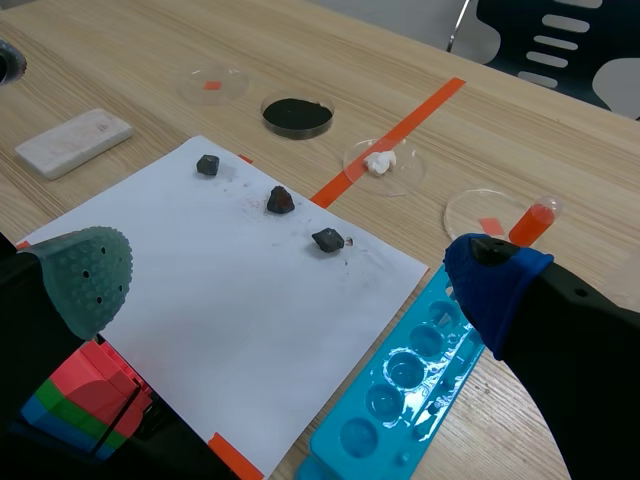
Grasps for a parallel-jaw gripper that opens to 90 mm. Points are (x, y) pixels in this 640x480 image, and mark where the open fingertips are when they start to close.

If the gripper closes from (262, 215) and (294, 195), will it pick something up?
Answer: Yes

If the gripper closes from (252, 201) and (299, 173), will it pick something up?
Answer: No

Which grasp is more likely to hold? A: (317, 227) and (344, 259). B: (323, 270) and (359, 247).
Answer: A

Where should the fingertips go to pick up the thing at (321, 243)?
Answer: [[310, 255], [345, 234]]

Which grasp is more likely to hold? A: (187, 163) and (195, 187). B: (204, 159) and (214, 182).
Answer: B

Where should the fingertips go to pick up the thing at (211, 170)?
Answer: [[181, 174], [235, 163]]

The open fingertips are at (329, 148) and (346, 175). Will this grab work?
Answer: No

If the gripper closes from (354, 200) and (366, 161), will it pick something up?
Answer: No

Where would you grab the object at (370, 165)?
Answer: [[373, 184], [381, 147]]

